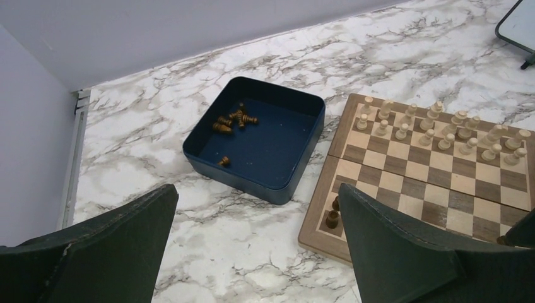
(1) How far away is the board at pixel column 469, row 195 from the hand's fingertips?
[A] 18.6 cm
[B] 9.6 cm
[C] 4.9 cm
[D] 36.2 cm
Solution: D
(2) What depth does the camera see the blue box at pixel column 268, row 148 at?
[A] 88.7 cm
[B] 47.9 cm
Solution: B
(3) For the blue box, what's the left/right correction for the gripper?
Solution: right: 0.6 cm
